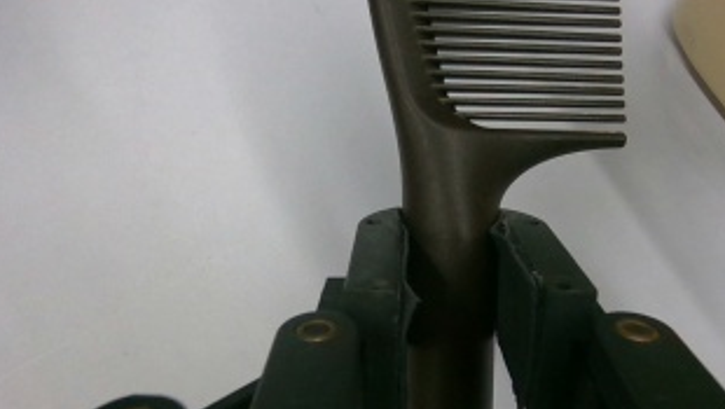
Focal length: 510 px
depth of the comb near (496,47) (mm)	82
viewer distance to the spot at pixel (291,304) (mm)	177
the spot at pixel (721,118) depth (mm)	172
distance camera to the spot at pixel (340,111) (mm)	191
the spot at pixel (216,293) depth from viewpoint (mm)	181
